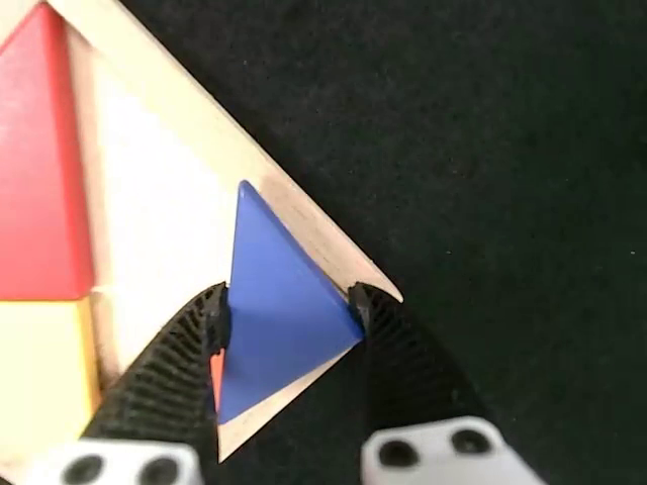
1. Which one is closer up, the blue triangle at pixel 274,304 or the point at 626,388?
blue triangle at pixel 274,304
